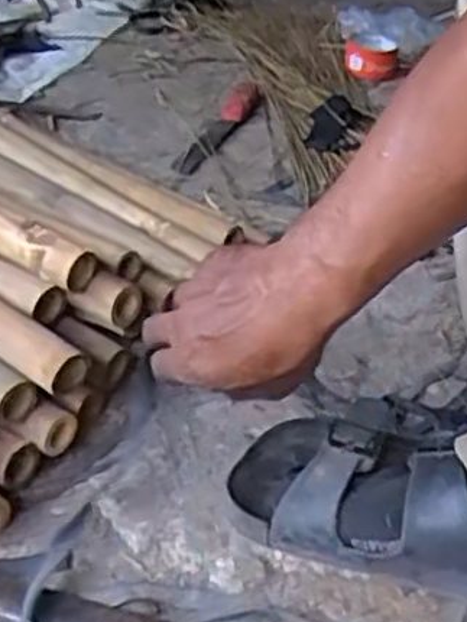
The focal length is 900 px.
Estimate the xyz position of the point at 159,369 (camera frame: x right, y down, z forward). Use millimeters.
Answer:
(-47, 37, 579)

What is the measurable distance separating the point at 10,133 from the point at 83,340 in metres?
0.320

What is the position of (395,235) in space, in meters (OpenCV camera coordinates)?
(0.082, -0.039, 0.454)

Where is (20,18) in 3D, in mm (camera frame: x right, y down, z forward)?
(-344, -474, 1435)

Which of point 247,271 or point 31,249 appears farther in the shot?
point 31,249

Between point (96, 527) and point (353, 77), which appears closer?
point (96, 527)

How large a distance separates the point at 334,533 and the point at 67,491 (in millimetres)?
199

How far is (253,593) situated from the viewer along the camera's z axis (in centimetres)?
62.8

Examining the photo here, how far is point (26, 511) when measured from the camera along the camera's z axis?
2.137ft

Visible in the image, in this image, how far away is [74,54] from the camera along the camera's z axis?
134.8 centimetres

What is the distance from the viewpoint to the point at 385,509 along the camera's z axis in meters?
0.593

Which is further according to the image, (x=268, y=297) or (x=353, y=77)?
(x=353, y=77)

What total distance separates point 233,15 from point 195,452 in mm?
1134

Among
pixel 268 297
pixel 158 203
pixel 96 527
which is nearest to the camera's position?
pixel 268 297

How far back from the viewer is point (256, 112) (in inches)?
47.24

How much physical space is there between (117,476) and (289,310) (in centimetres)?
25.9

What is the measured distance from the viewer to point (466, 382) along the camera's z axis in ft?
2.578

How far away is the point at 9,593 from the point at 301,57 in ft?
3.395

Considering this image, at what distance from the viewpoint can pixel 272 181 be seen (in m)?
1.057

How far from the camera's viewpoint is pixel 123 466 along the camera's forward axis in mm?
690

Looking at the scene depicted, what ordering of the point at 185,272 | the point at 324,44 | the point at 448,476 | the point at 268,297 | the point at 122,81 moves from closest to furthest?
the point at 268,297
the point at 448,476
the point at 185,272
the point at 122,81
the point at 324,44

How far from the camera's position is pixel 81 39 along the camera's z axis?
139.6 cm

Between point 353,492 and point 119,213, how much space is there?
0.357 meters
